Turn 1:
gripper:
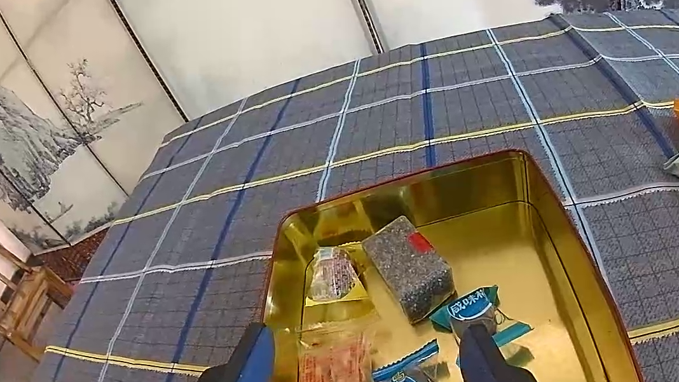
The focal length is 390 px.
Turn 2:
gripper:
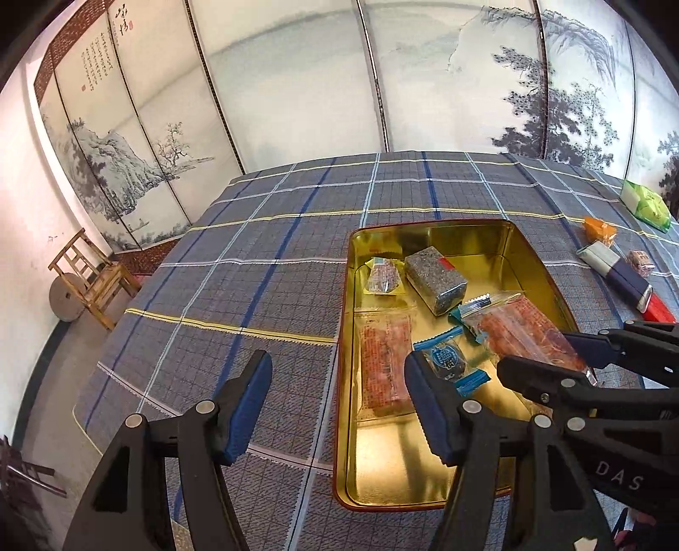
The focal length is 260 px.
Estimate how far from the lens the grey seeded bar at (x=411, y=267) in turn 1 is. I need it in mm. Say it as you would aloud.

two hundred twenty-four millimetres

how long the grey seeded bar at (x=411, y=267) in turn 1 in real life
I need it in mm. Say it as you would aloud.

sixty-one millimetres

